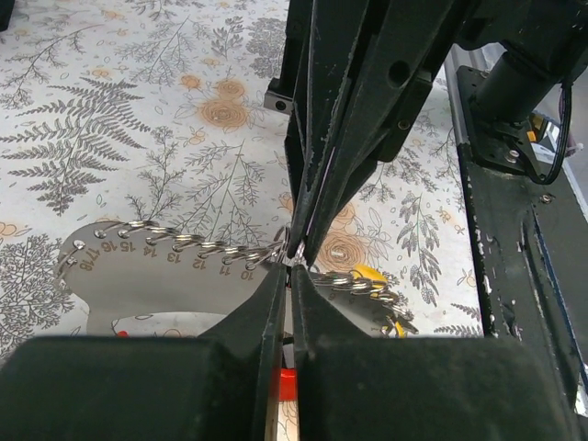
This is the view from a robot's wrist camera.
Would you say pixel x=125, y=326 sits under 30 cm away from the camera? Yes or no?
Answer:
Yes.
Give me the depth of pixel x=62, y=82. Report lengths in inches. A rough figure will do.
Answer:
12 in.
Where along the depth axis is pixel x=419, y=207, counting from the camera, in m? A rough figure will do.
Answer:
Approximately 0.31 m.
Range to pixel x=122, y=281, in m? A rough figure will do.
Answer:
Depth: 0.18 m.
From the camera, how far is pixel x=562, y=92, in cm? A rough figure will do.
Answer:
Maybe 38 cm.
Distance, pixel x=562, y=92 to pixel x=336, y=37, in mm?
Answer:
Approximately 377 mm.
